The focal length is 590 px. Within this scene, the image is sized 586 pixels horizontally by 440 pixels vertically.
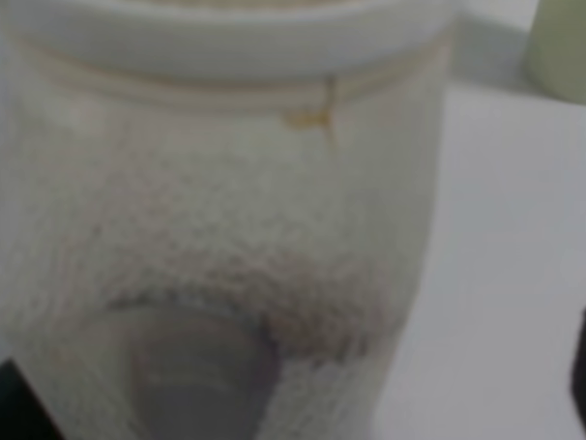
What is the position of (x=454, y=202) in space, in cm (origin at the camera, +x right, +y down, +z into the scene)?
(4.8, -0.5, 17.6)

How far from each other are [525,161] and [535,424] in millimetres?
98

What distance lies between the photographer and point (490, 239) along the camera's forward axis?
165mm

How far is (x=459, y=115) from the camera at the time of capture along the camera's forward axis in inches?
8.37

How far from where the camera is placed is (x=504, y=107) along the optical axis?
0.721 feet

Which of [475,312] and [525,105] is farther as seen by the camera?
[525,105]

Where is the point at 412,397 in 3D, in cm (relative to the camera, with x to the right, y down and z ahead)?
(2.5, 3.8, 12.6)

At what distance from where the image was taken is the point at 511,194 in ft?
0.594

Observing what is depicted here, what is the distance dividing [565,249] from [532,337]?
0.036 metres

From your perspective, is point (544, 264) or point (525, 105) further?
point (525, 105)

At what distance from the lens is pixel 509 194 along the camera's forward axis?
0.181 m

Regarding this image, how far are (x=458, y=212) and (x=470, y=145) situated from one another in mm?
37

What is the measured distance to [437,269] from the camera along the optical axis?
0.506ft

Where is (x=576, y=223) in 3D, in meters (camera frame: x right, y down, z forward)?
(0.083, 0.001, 0.173)

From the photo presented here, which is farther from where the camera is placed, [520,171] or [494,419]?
[520,171]

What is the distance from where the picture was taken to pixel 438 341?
5.41 inches

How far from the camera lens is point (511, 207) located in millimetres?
177

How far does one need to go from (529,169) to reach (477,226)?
0.125ft

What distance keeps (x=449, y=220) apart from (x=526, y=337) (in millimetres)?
41

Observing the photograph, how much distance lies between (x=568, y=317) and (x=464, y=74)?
122 millimetres

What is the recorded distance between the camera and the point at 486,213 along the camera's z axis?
173 millimetres
